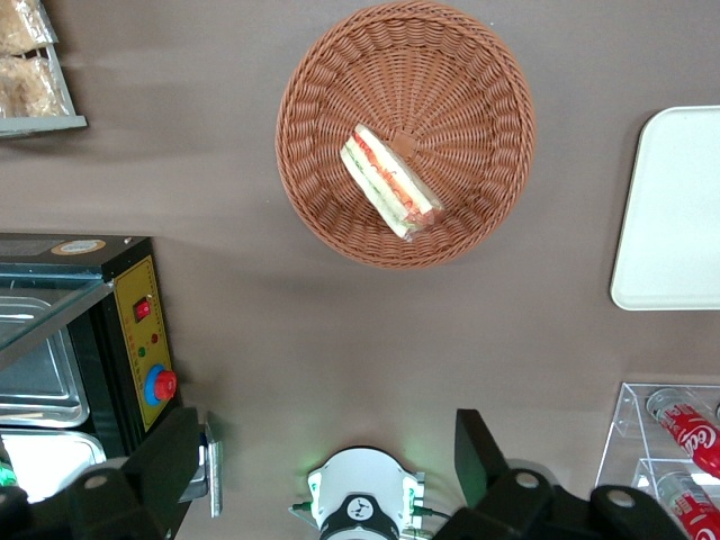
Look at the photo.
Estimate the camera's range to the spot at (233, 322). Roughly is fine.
Roughly 66cm from the viewpoint.

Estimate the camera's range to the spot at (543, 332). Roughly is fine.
Roughly 64cm from the viewpoint.

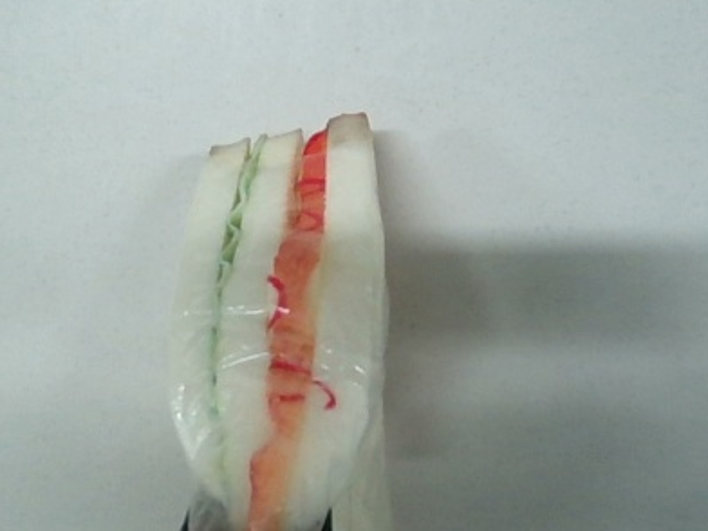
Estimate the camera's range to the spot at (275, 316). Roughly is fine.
Roughly 15cm from the viewpoint.

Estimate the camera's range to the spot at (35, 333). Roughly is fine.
Roughly 24cm from the viewpoint.

